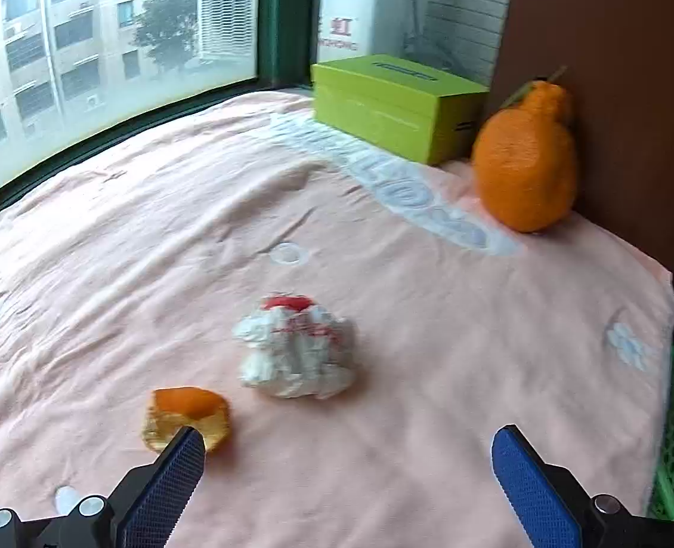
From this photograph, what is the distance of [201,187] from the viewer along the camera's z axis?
1.185ft

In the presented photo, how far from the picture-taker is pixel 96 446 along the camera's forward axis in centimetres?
16.1

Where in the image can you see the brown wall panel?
(645, 71)

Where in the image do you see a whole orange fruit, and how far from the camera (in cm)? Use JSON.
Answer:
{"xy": [525, 160], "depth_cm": 27.7}

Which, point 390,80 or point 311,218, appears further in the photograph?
point 390,80

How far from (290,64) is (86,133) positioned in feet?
1.362

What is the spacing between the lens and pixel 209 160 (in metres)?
0.411

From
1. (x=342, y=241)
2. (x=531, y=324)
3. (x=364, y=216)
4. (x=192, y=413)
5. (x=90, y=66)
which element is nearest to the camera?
(x=192, y=413)

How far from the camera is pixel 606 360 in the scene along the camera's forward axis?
8.47 inches

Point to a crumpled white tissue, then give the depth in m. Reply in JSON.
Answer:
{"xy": [296, 354], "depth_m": 0.171}

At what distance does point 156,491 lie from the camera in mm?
72

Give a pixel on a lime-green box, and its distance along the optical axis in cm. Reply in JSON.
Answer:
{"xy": [398, 103], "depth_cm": 38.7}

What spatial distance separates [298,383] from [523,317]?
173 millimetres

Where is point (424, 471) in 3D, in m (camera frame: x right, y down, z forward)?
(0.045, 0.099, 0.162)

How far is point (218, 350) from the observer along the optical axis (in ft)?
0.706

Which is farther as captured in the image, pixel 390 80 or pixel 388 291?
pixel 390 80

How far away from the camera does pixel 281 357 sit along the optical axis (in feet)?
0.559

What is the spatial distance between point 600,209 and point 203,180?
1.449 ft

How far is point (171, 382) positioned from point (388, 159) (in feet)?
1.065

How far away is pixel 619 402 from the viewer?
18.8 cm

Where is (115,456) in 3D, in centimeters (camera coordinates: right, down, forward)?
(-12.5, 9.6, 15.8)

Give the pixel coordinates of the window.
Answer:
[76, 34]
